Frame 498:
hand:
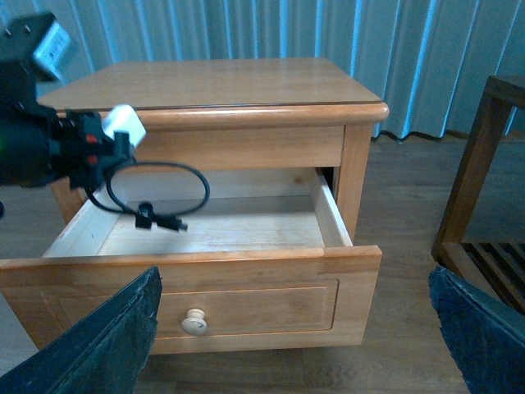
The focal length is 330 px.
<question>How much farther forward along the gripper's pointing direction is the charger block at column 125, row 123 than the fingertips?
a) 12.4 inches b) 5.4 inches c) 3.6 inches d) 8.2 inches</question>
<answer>d</answer>
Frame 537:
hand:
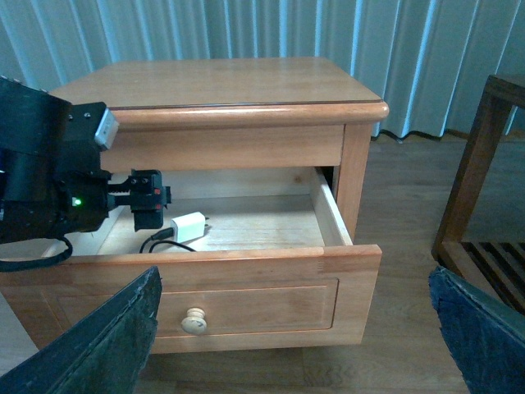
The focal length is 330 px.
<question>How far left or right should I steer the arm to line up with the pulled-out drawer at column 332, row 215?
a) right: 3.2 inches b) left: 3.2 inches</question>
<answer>a</answer>
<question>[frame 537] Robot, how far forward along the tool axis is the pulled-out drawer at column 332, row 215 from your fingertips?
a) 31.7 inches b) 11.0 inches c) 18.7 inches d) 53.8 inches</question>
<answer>b</answer>
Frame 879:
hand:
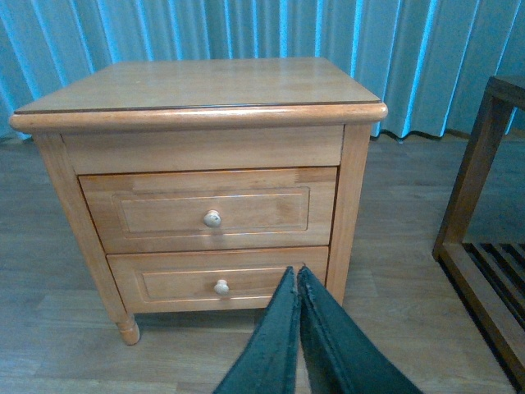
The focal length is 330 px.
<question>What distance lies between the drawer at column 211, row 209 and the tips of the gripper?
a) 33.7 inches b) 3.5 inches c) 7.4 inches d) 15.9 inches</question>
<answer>d</answer>
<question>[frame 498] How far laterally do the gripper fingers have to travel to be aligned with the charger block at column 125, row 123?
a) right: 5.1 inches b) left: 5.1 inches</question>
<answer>b</answer>
